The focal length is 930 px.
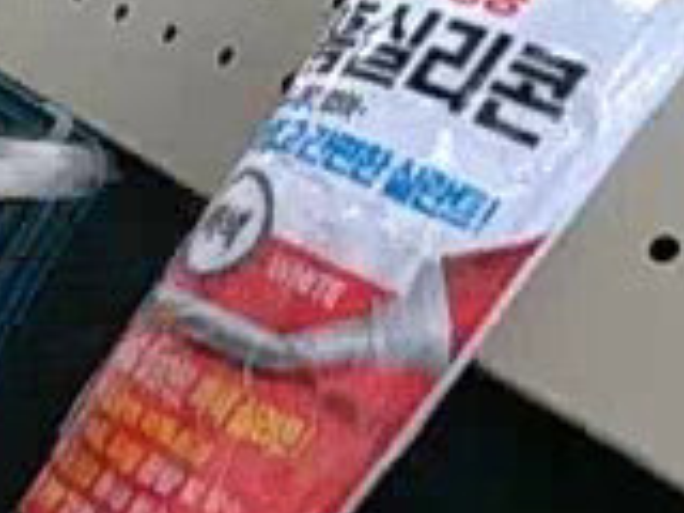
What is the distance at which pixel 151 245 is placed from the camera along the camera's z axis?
0.922 feet

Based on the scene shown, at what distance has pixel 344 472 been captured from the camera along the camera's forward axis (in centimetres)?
11.5

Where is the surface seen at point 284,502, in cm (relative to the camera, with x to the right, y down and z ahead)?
(-0.7, 3.0, 11.3)

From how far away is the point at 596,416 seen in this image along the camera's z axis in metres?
0.19

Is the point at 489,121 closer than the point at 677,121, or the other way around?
the point at 489,121

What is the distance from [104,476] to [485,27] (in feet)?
0.24

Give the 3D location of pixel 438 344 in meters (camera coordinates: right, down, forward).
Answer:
(0.011, 0.011, 0.114)

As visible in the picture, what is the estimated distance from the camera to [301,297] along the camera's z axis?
0.12m

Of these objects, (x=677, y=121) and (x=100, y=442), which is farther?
(x=677, y=121)

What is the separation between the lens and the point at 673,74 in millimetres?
116

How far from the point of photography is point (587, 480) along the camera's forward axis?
0.20 meters

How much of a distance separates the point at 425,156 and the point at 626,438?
10.0 cm

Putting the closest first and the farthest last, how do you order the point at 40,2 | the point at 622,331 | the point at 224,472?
the point at 224,472 → the point at 622,331 → the point at 40,2

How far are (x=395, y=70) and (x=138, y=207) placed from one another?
185mm

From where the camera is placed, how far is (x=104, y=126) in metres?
0.30

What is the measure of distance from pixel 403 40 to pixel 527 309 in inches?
4.04

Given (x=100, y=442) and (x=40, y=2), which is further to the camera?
(x=40, y=2)

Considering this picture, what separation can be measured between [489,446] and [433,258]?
0.352ft

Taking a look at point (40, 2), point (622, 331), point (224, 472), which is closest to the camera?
point (224, 472)

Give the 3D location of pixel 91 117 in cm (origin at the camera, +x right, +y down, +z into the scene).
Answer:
(-8.4, -4.7, 30.6)

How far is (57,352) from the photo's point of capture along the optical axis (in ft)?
0.94

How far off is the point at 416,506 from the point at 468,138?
123mm

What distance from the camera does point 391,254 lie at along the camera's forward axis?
0.11 meters
